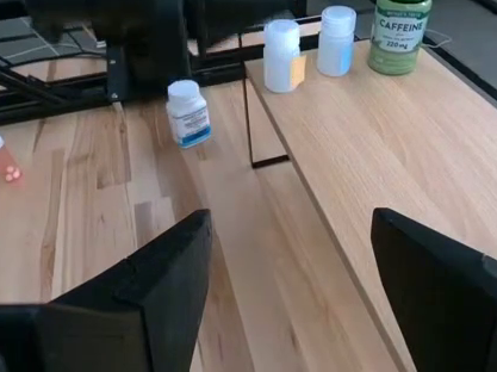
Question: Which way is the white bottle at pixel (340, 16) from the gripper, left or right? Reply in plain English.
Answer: Pretty sure it's right.

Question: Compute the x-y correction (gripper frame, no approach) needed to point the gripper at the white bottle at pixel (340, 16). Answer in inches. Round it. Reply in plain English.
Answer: The gripper should go 2 in to the right and 2 in up.

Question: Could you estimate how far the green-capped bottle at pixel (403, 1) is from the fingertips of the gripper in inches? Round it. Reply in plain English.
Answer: approx 12 in

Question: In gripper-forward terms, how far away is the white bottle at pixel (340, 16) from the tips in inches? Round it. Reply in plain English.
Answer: 11 in along the approach axis.

